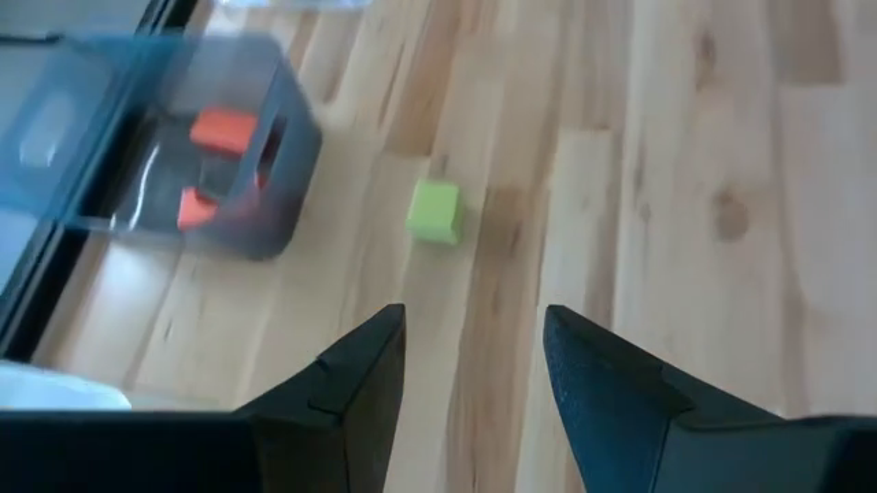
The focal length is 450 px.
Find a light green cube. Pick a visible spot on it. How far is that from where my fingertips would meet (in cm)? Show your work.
Where the fingertips would meet: at (482, 328), depth ≈ 11.0 cm
Light green cube: at (433, 223), depth ≈ 27.1 cm
Ahead = object depth - fingertip depth = 27.1 - 11.0 = 16.1 cm
Right of the fingertips ≈ -1.5 cm
Down from the fingertips ≈ -3.5 cm
Straight-line distance = √(ahead² + right² + down²) = √(16.1² + (-1.5)² + (-3.5)²) = 16.5 cm
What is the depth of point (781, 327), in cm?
23.9
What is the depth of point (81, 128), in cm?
34.1
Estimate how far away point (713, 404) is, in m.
0.062
